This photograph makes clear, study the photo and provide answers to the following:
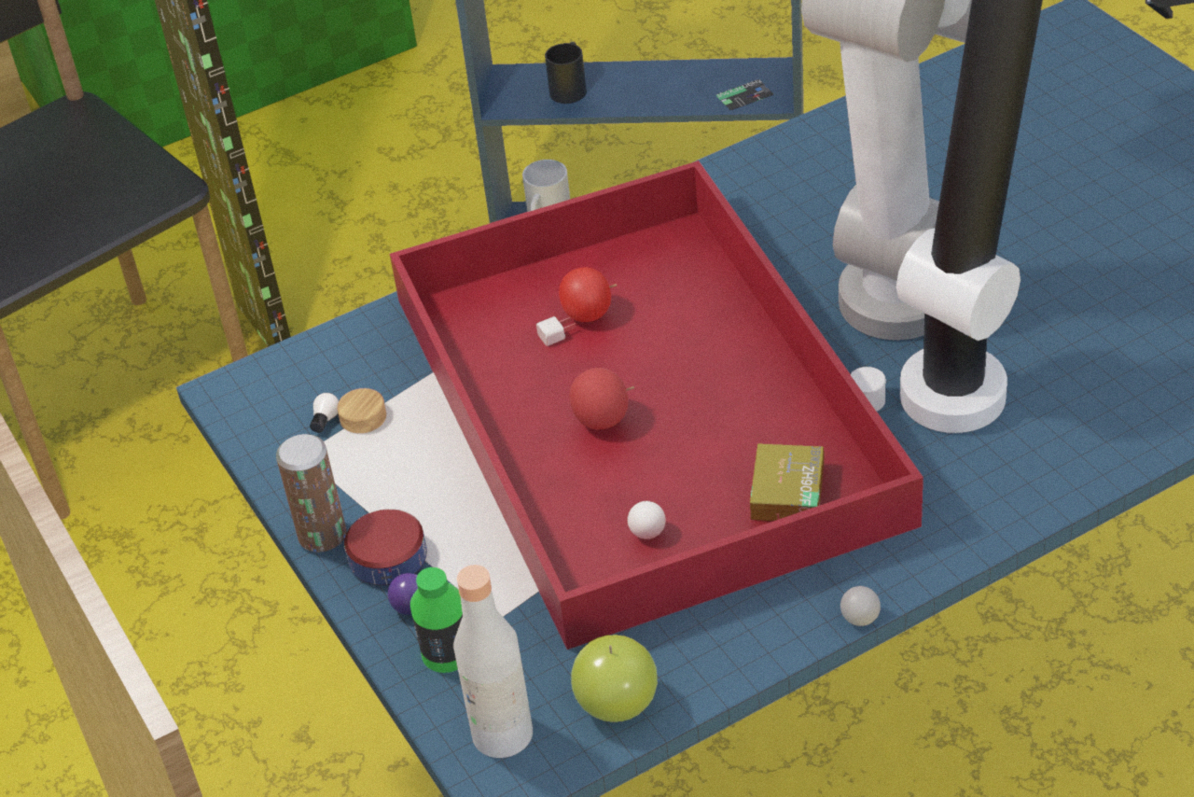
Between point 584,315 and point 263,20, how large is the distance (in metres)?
1.93

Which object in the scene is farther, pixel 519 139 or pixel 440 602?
pixel 519 139

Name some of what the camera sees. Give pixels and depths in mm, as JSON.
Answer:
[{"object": "can", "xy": [312, 493], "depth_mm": 2178}, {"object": "bottle", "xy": [437, 619], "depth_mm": 2055}]

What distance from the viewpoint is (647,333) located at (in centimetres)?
245.1

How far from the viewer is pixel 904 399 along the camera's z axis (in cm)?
231.3

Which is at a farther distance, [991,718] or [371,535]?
[991,718]

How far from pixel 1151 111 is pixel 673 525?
0.93 m

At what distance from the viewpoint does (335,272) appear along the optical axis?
151.83 inches

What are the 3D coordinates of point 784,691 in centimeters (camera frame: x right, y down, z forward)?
(18.8, 29.2, 208.1)

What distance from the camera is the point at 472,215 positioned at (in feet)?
12.95

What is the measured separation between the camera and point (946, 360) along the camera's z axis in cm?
225.2

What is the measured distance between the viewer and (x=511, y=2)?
14.658ft

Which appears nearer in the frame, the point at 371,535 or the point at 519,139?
the point at 371,535

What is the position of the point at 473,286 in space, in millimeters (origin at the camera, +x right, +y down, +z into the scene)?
(-151, -137, 2541)

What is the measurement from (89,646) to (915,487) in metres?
0.85

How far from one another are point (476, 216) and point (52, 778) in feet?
4.54

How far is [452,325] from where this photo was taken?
8.175 feet

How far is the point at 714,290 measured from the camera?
8.193 ft
